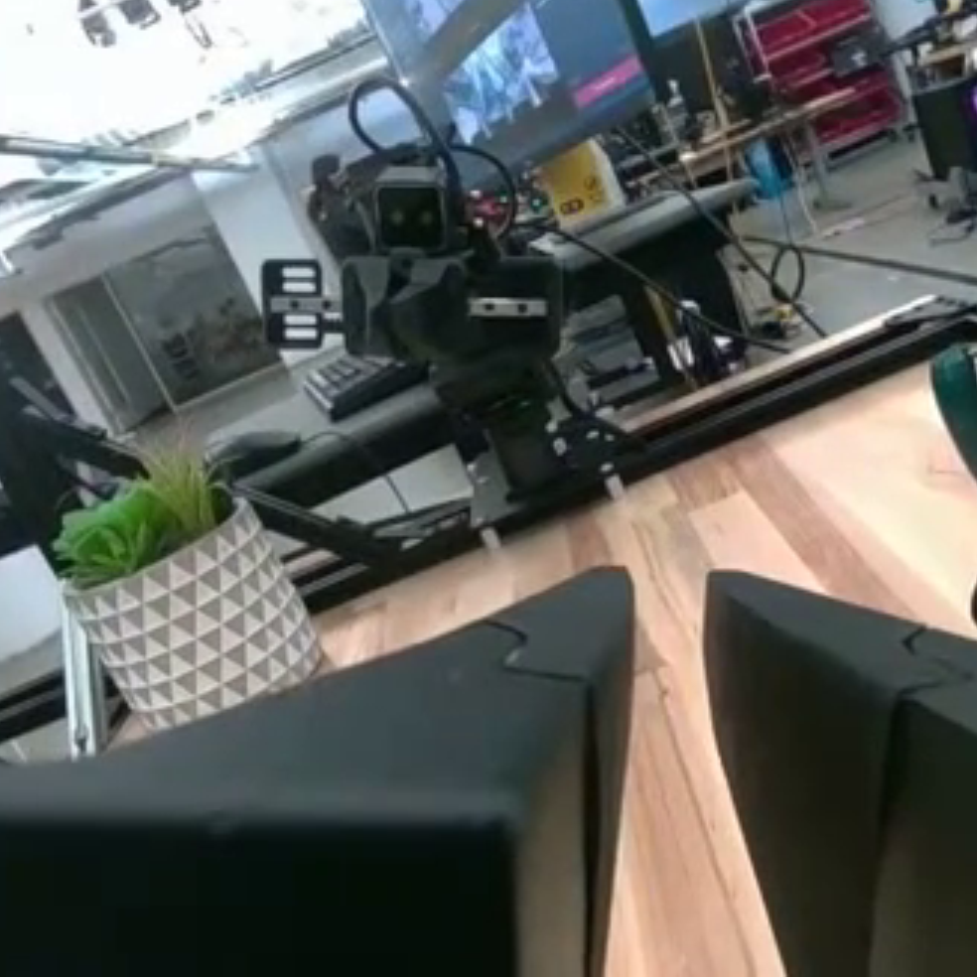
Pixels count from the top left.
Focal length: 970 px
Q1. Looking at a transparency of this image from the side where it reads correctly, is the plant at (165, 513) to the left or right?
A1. Left

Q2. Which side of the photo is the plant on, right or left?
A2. Left

